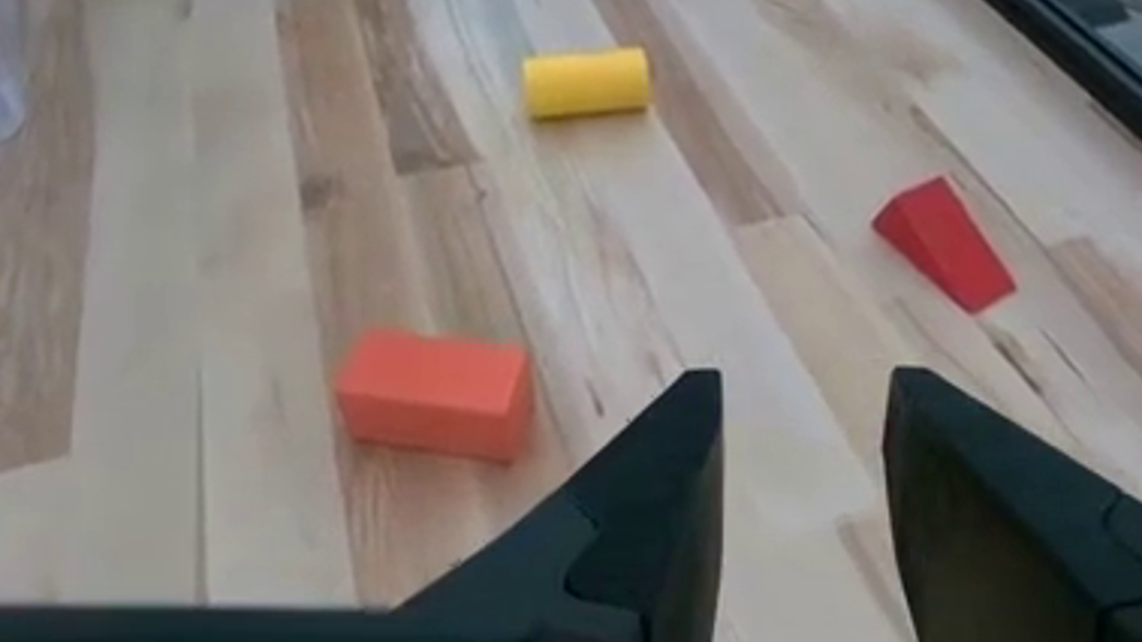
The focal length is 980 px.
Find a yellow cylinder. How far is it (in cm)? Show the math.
Position in the image: (577, 85)
Edges: (524, 88), (647, 78)
Size in the image = sqrt((647 - 524)^2 + (88 - 78)^2) = 123 px
True size ≈ 6.0 cm
Depth = focal length * true size / size in the image = 980 * 6.0 / 123 = 47.8 cm
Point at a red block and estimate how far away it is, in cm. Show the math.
Position in the image: (926, 227)
Edges: (900, 194), (1003, 296)
Size in the image = sqrt((1003 - 900)^2 + (296 - 194)^2) = 145 px
True size ≈ 6.1 cm
Depth = focal length * true size / size in the image = 980 * 6.1 / 145 = 41.2 cm
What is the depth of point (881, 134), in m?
0.494
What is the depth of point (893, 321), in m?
0.404
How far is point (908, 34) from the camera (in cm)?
56.4
